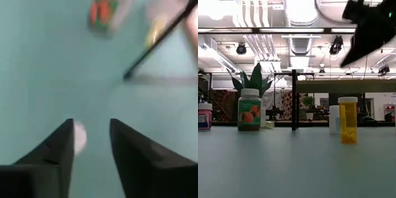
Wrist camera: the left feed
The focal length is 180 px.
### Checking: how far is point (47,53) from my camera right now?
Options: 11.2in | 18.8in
11.2in

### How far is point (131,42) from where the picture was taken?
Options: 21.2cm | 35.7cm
35.7cm

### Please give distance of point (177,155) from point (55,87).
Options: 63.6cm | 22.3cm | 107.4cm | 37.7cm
22.3cm

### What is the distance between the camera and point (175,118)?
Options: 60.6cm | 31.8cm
31.8cm

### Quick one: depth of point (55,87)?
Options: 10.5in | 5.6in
10.5in

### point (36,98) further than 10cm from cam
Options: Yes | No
Yes

